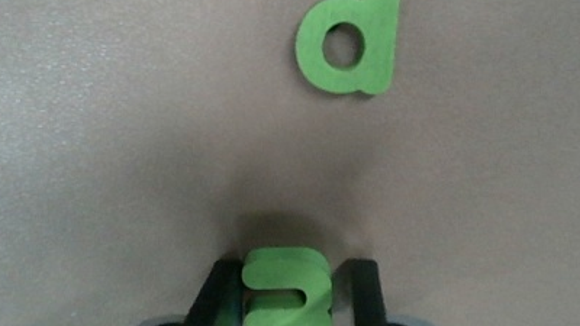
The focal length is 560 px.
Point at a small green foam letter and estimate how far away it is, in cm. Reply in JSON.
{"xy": [370, 13], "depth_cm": 13.6}
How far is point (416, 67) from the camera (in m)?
0.147
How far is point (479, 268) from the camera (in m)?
0.160
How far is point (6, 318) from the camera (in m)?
0.156
